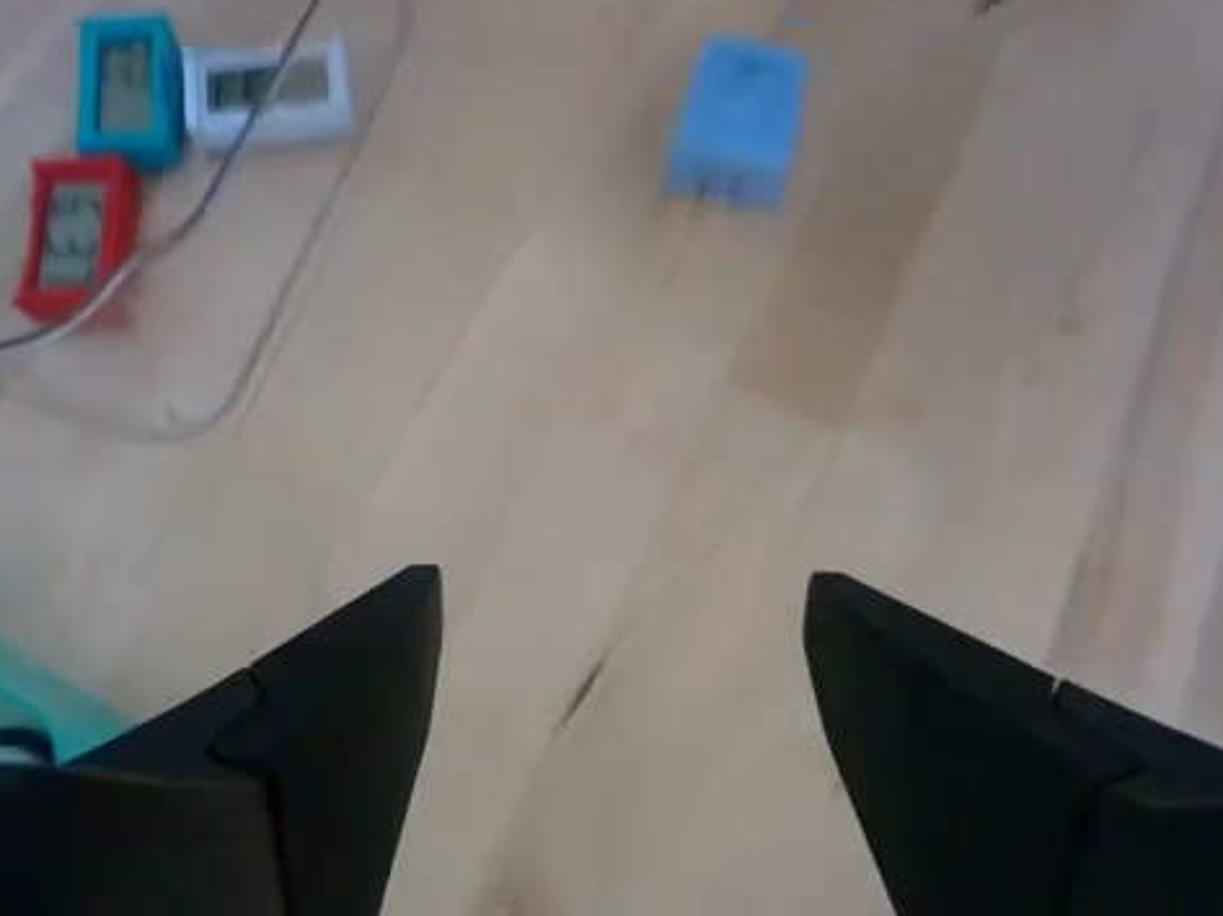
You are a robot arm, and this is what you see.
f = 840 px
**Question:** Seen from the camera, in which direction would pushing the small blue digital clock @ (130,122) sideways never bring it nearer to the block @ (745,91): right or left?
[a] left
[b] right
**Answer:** [a]

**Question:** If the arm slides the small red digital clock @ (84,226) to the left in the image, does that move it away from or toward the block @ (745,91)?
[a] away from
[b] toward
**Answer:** [a]

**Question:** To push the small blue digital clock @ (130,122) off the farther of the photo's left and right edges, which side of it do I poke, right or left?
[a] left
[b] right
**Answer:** [a]

